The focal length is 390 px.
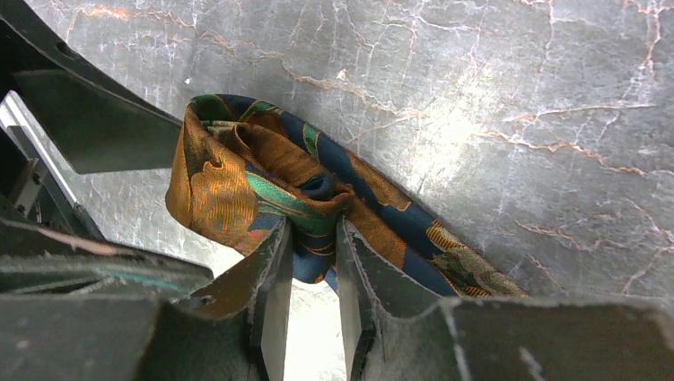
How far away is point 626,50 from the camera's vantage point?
0.353ft

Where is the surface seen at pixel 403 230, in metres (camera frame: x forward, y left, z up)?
(0.145, -0.024, -0.015)

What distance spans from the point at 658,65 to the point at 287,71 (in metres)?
0.13

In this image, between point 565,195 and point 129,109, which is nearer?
point 565,195

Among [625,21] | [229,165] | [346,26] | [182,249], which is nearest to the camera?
[625,21]

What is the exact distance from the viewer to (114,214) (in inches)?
11.34

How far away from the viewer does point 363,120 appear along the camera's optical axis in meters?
0.16

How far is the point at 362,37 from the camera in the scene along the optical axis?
0.498 feet

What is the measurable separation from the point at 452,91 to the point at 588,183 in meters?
0.05

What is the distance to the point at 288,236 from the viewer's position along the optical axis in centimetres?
12.6

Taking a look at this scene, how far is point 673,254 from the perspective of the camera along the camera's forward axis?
0.353ft

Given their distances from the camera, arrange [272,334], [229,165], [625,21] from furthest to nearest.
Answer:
1. [229,165]
2. [625,21]
3. [272,334]

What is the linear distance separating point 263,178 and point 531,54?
0.09 meters

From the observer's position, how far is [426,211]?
5.73 inches

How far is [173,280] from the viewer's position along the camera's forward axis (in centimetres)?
13.8

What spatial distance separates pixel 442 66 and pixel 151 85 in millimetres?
188

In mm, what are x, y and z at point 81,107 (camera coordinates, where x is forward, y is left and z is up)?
(165, 114, 37)

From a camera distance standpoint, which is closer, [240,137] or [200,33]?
[240,137]

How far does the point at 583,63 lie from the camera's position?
11.3 centimetres

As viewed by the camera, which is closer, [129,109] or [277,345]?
[277,345]

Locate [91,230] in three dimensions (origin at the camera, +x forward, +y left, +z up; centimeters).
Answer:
(31.6, 20.7, -3.4)

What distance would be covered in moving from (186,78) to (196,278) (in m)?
0.13

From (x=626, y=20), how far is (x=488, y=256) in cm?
7.9
